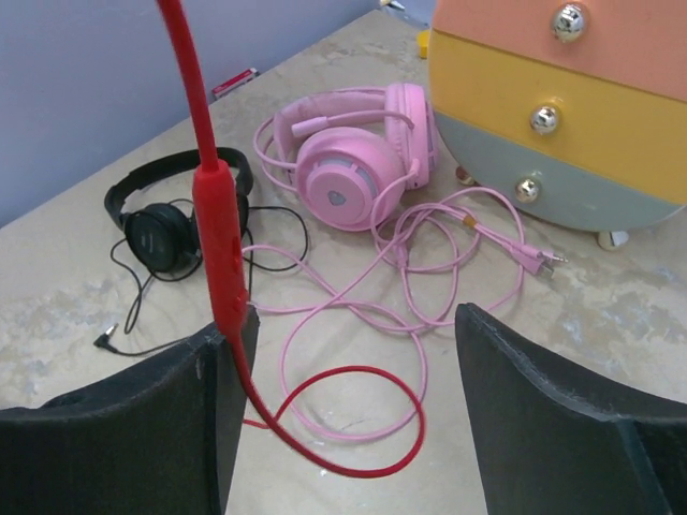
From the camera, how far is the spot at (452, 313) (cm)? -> Its depth is about 41.3cm.
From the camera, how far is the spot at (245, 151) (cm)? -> Its depth is about 58.2cm.
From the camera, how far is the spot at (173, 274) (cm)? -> Its depth is about 49.0cm.
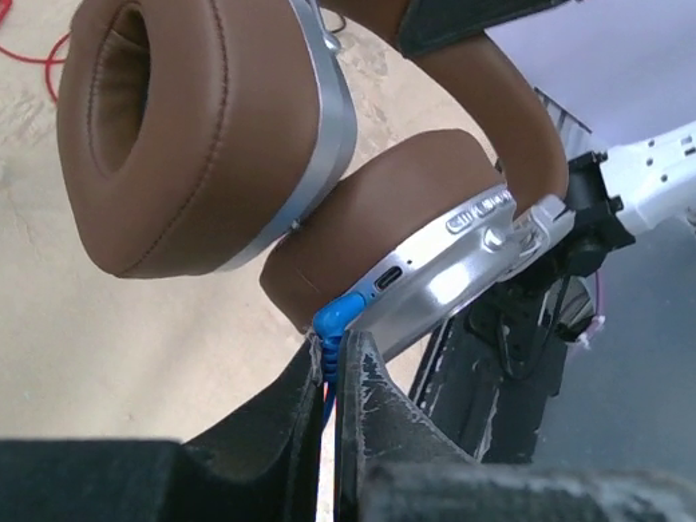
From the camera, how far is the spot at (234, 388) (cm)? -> Its depth is about 42.8cm.
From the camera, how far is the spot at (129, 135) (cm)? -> Its depth is about 13.2cm.
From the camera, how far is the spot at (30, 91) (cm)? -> Its depth is about 46.8cm.
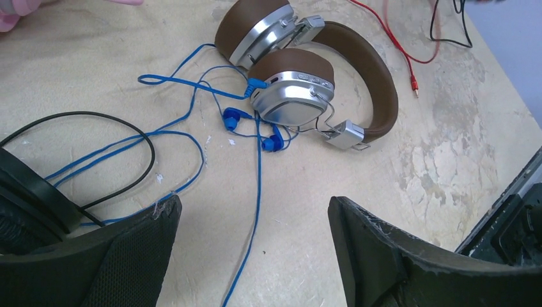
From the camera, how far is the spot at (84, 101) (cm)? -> Its depth is about 21.5cm.
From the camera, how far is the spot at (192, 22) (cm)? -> Its depth is about 28.1cm.
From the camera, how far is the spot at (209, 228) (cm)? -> Its depth is about 22.5cm.
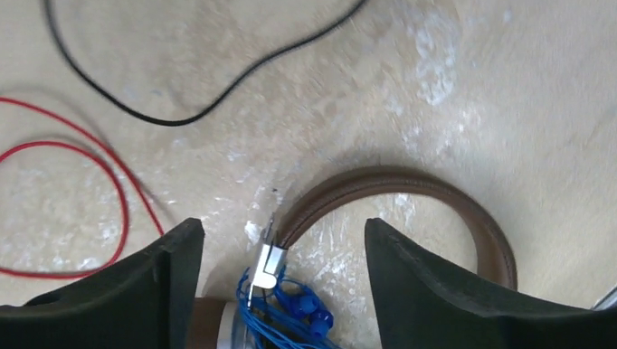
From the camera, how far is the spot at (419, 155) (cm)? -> Its depth is about 24.2cm.
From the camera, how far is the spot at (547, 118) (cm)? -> Its depth is about 23.5cm.
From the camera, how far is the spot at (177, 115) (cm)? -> Its depth is about 24.2cm.
